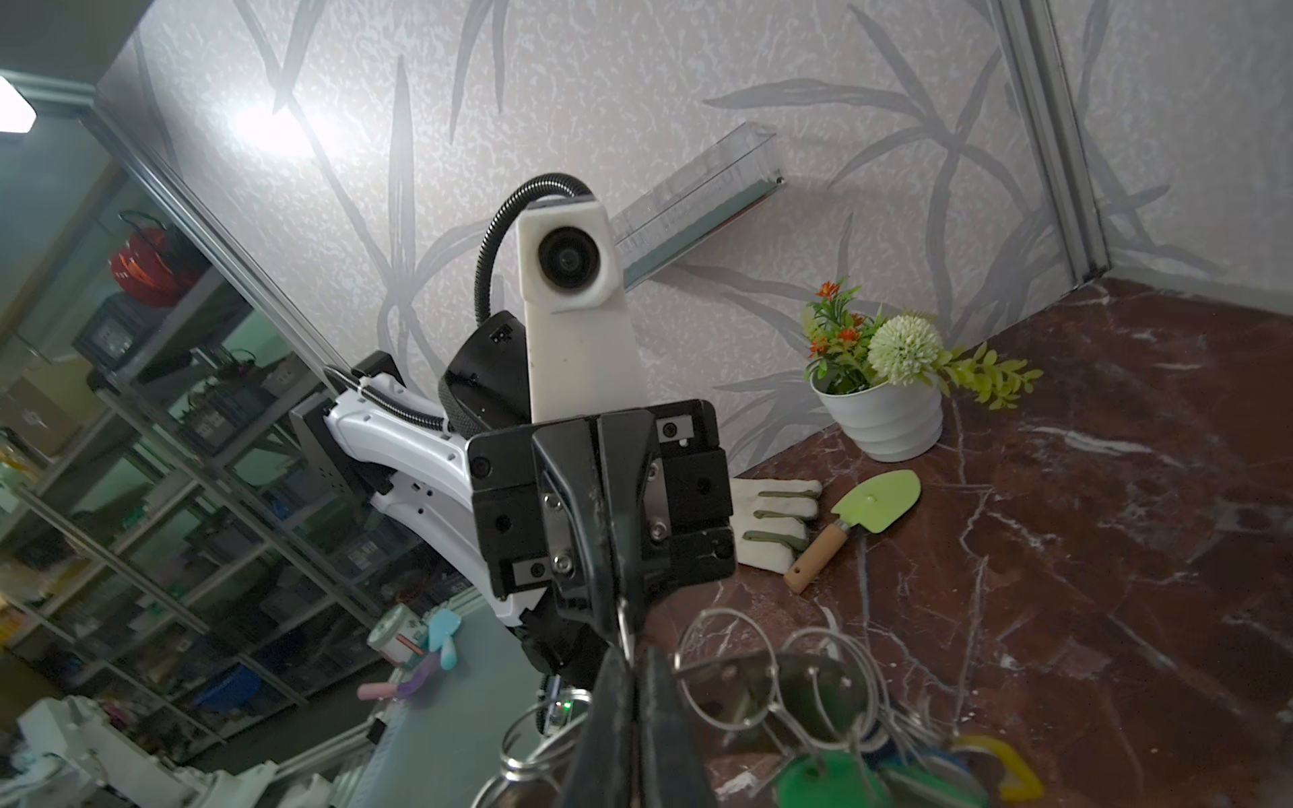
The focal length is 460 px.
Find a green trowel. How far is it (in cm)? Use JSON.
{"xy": [886, 495], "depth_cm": 51.3}
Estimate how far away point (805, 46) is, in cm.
56.4
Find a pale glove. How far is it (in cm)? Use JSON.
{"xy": [774, 506], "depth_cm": 58.8}
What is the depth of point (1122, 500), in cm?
37.5
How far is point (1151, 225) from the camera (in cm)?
53.0
